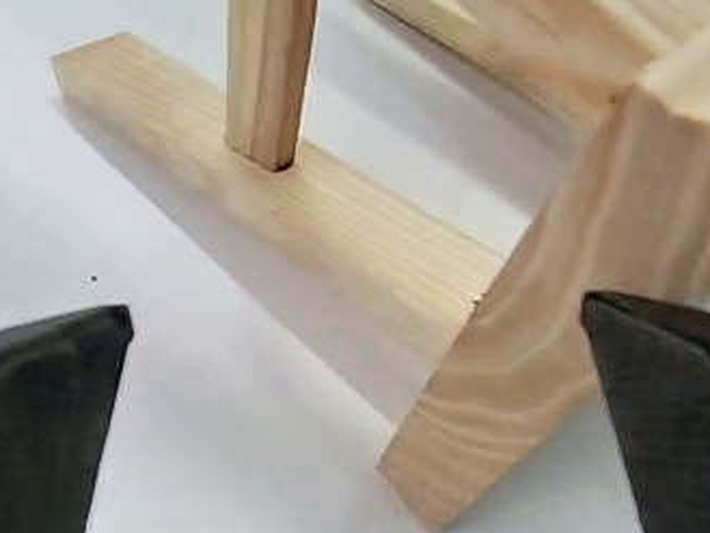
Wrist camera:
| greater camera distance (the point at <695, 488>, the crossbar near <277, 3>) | crossbar near <277, 3> |
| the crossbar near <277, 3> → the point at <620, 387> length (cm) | 16.6 |
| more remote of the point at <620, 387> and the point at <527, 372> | point at <527, 372> |
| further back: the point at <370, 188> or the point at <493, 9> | point at <370, 188> |
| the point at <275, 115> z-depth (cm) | 23.7 |
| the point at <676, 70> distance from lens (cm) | 8.8 |
